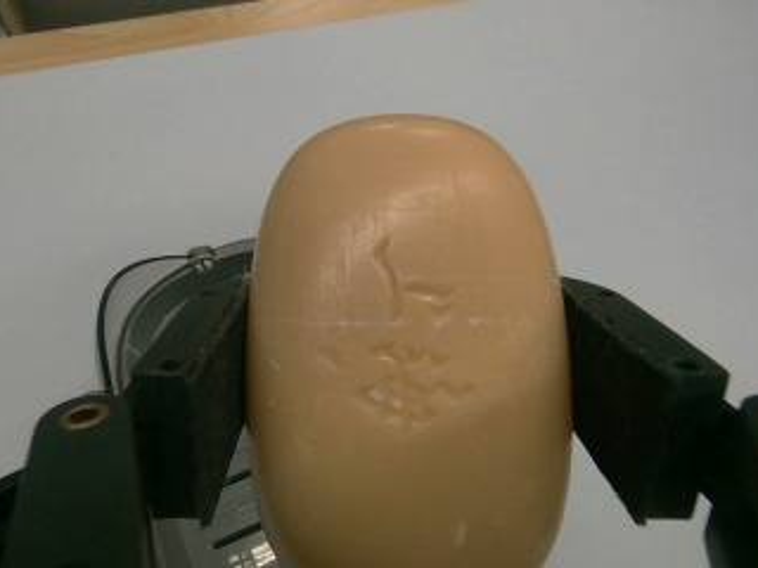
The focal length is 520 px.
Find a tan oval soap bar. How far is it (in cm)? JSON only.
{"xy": [410, 417], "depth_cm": 7.3}
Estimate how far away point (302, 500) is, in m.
0.073
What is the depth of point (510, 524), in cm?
7.3
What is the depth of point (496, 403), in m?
0.074
